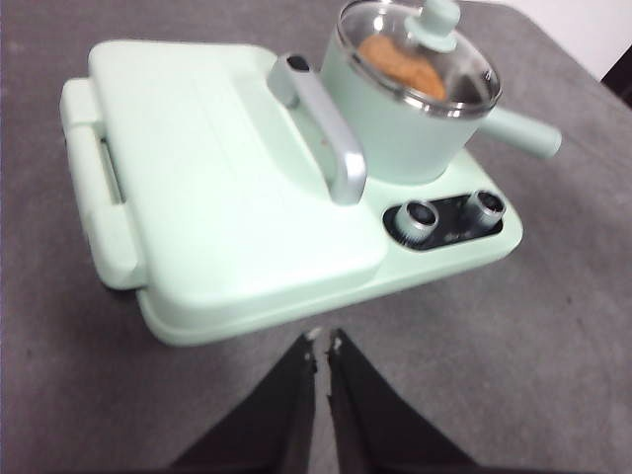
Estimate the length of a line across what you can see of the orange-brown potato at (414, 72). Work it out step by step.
True span ≈ 8.1 cm
Edge pixels: (363, 41), (444, 90)
Apparent span = √((444 − 363)² + (90 − 41)²) = 95 px
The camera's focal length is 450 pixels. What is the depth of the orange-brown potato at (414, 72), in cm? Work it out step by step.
Depth = focal length × true span / apparent span = 450 × 8.1 / 95 = 38.4 cm
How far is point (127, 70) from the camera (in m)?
0.348
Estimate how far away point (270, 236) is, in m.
0.298
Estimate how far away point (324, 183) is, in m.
0.342
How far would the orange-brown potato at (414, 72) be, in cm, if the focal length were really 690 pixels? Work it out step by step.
Depth = focal length × true span / apparent span = 690 × 8.1 / 95 = 58.8 cm
